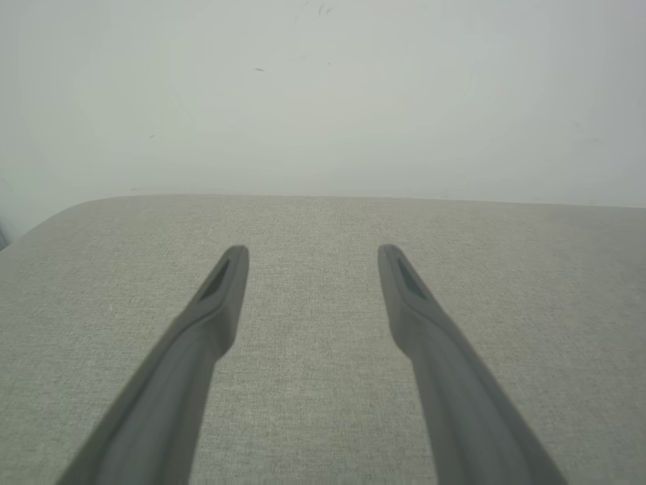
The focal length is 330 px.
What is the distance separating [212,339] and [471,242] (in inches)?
14.26

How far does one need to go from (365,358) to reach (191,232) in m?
0.258

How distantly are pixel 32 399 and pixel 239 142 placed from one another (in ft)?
1.683

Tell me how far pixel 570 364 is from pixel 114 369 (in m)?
0.336

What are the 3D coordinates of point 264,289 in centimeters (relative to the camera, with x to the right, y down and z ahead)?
(-5.4, 4.2, 30.7)

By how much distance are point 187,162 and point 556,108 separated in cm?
71.5

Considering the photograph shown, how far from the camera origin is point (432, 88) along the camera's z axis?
0.581 meters

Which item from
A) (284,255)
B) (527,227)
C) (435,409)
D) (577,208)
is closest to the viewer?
(435,409)

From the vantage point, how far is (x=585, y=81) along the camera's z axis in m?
0.572

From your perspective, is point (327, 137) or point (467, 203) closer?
point (467, 203)

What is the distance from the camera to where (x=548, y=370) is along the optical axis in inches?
9.53

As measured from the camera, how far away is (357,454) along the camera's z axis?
19.5 centimetres

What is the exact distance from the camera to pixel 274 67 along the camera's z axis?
563 millimetres

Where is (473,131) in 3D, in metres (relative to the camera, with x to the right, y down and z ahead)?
(0.287, -0.213, 0.621)

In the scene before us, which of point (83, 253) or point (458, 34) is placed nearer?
point (83, 253)

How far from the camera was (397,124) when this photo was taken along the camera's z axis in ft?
2.014

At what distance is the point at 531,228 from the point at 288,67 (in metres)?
0.460

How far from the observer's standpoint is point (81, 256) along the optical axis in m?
0.354

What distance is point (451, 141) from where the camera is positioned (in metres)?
0.631

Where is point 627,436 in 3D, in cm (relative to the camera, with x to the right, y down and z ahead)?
(19.6, 12.6, 20.5)

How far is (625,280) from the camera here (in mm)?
330

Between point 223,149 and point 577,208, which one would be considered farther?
point 223,149

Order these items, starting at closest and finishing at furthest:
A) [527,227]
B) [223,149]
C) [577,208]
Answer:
[527,227], [577,208], [223,149]
